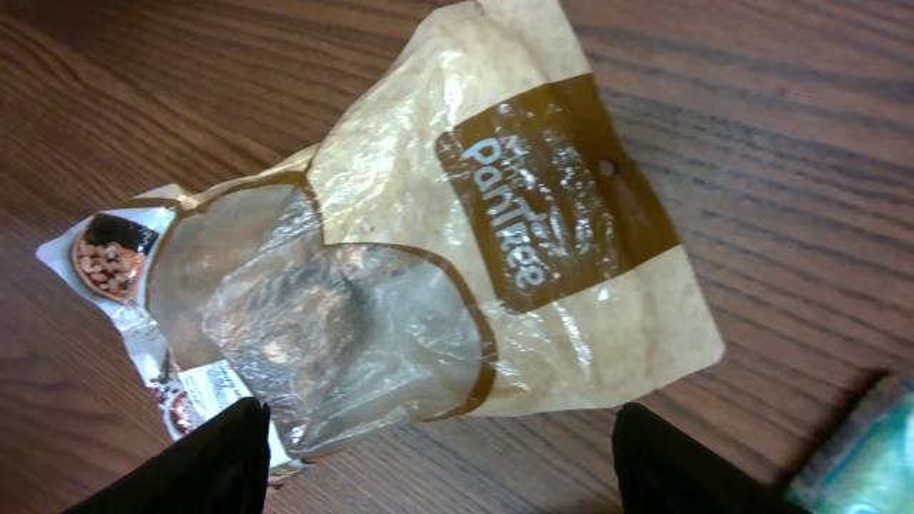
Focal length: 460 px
How far and in which direction is the teal packet from the gripper's fingertips? Give it as x, y, z in mm using camera axes x right, y down, z forward.
=> (119, 32, 41)
